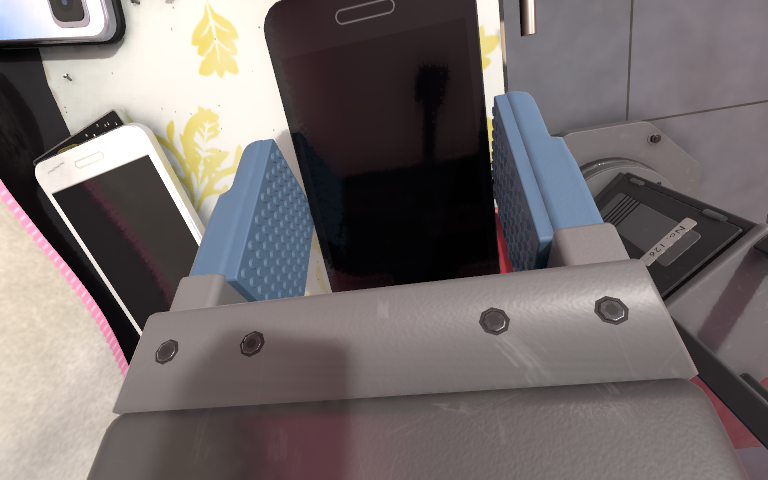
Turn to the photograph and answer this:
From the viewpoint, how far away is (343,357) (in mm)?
64

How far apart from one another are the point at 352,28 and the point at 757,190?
1.089m

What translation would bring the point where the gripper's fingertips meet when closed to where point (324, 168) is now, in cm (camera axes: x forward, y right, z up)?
(0.6, -2.3, -0.1)

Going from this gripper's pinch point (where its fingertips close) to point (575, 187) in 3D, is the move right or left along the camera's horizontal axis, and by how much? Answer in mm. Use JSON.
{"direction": "right", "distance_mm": 39}

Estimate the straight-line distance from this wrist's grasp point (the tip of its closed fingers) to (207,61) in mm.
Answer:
118

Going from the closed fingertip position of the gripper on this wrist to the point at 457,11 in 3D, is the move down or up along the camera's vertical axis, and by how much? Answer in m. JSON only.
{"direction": "up", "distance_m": 0.042}

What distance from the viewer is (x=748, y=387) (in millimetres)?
345

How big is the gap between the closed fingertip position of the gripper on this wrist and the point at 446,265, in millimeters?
44

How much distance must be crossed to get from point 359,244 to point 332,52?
0.217 ft

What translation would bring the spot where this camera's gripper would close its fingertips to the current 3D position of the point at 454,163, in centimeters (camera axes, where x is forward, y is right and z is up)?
(0.0, 2.2, 0.0)

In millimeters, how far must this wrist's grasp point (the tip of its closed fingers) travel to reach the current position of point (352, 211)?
23

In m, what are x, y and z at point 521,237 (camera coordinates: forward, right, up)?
(0.094, 0.034, 0.001)

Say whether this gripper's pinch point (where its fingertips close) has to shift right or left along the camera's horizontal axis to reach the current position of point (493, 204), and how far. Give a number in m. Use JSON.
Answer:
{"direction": "right", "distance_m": 0.036}

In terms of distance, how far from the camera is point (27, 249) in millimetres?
179

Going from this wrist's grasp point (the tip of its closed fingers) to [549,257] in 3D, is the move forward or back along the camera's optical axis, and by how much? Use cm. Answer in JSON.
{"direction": "back", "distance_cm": 4.7}

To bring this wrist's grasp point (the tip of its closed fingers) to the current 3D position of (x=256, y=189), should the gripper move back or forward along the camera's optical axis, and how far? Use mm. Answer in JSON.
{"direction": "back", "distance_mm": 23}

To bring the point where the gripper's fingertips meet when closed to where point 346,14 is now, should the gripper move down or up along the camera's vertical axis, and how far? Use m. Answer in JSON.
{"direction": "up", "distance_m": 0.043}

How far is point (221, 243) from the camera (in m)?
0.095

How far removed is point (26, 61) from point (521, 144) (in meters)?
0.245

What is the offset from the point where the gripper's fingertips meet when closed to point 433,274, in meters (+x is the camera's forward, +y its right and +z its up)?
(0.016, 0.017, -0.039)
